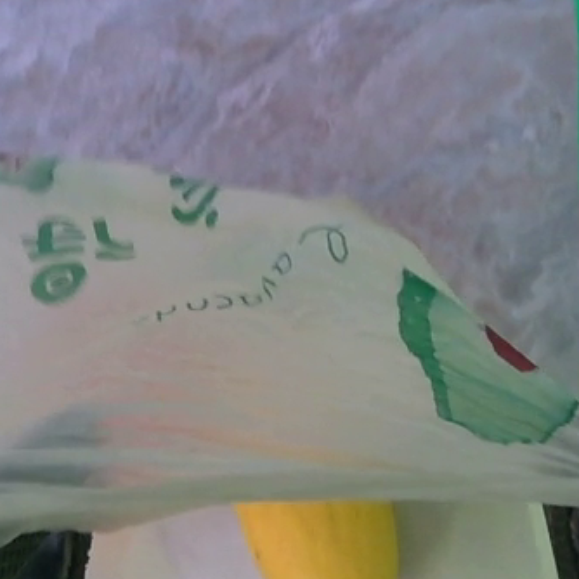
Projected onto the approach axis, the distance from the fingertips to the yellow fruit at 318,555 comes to 80 mm.
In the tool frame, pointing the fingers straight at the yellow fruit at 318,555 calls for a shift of 1 mm right and 132 mm down.
